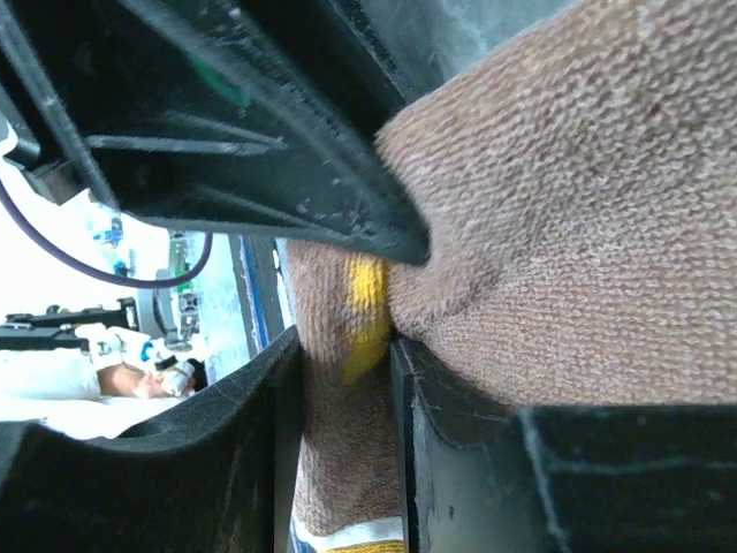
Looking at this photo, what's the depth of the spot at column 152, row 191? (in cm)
12.6 centimetres
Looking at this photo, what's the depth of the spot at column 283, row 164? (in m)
0.109 metres
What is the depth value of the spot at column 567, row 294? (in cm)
9.4 centimetres
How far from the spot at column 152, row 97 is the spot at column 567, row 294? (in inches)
3.8 inches
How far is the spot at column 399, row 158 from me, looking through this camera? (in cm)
9.8 centimetres
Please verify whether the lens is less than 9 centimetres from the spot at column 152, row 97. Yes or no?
no
